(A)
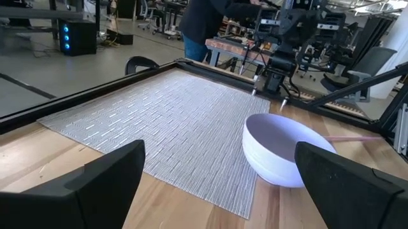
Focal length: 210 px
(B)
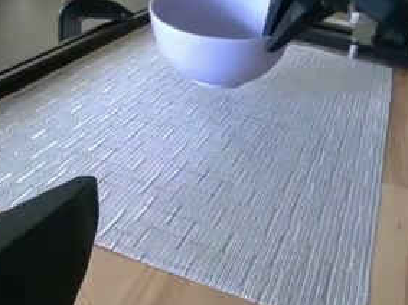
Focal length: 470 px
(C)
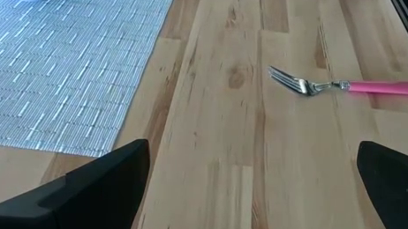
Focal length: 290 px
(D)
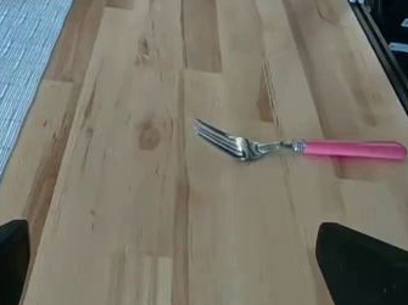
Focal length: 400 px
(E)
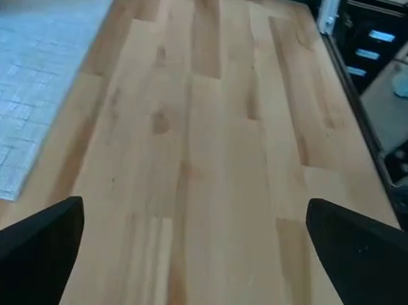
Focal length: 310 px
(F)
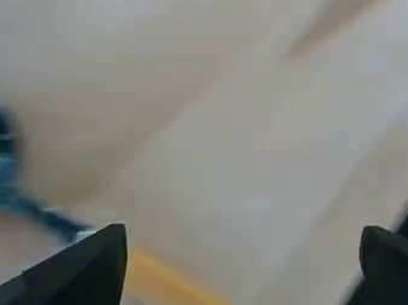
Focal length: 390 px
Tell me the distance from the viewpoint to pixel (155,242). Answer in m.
about 0.15 m
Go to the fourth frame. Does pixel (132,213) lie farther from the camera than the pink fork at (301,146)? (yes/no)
no
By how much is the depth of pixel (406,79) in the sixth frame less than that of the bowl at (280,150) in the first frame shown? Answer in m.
0.16 m
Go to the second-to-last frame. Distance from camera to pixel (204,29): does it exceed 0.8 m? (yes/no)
no
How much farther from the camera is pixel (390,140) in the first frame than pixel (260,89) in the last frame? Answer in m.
0.45 m
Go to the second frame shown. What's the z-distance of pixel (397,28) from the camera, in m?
about 0.35 m
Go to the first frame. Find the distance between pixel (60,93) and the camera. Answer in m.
about 2.07 m
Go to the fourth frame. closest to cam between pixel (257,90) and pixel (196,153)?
pixel (196,153)
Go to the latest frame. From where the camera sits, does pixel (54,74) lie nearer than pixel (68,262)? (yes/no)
no
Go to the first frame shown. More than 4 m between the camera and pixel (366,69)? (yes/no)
no
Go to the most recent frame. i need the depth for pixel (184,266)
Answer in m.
about 0.16 m
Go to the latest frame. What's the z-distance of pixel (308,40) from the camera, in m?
about 0.18 m
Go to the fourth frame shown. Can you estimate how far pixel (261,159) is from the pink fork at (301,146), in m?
about 0.04 m
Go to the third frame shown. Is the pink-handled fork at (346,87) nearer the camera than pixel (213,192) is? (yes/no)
no
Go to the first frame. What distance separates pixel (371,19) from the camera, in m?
about 2.95 m
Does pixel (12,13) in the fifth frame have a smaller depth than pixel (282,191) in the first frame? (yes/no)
no
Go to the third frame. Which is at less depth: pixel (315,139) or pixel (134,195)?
pixel (134,195)
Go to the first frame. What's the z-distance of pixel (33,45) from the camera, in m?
about 3.09 m
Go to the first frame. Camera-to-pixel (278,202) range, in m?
about 0.30 m
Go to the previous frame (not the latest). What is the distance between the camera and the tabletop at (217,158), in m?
about 0.32 m
